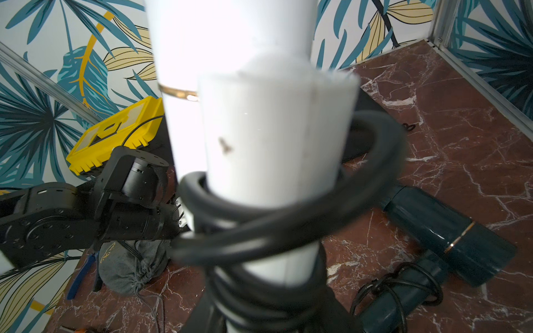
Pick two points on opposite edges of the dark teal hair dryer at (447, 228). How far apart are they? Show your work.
Physical span: about 5.7 cm
Endpoints: (433, 251), (459, 212)
Span in the image = sqrt((459 - 433)^2 + (251 - 212)^2) = 47 px
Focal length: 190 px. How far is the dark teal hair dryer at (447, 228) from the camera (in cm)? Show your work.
Distance = focal length * physical span / span in the image = 190 * 5.7 / 47 = 23.0 cm
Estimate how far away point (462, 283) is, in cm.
25.0
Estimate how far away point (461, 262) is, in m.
0.224
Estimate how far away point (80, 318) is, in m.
0.478
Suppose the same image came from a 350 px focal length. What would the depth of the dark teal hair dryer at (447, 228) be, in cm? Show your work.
Distance = focal length * physical span / span in the image = 350 * 5.7 / 47 = 42.4 cm
